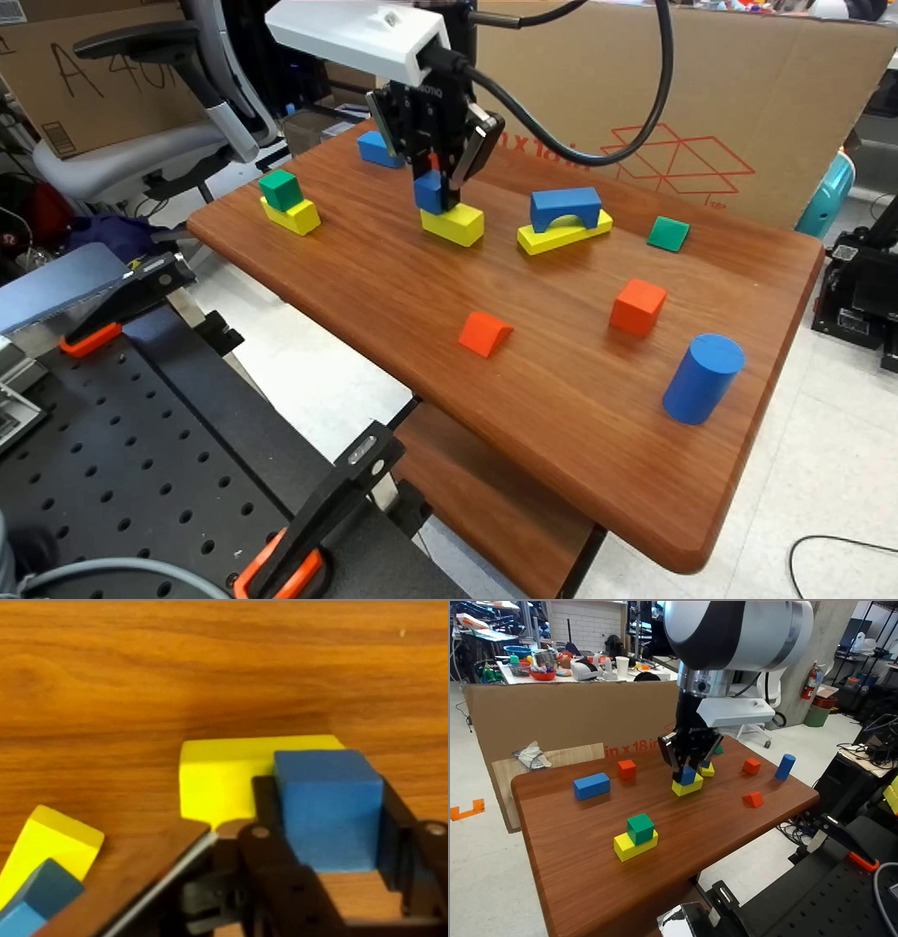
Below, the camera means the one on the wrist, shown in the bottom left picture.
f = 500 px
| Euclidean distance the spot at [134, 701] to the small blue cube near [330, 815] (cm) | 8.9 |
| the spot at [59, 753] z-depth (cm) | 19.6 |
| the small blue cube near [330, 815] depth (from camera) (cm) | 14.2 |
